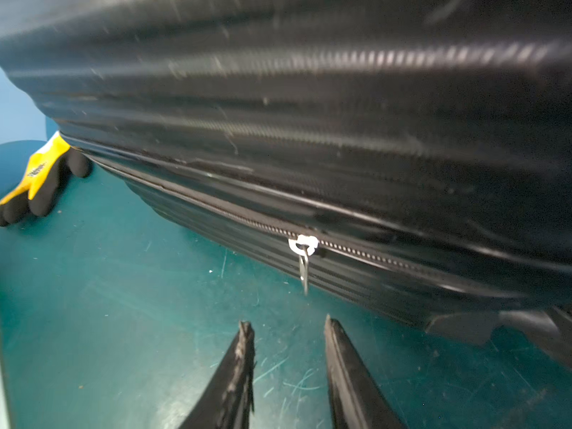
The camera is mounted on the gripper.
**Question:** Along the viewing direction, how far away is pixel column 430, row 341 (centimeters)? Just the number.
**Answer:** 17.2

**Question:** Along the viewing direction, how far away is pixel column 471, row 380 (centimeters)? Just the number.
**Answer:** 15.6

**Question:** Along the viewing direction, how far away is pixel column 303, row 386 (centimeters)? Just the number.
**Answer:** 17.4

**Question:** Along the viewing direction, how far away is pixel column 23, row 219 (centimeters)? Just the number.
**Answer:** 38.8

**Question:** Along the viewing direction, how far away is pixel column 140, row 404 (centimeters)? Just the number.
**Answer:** 19.2

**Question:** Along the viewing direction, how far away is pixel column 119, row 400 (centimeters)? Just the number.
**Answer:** 19.7

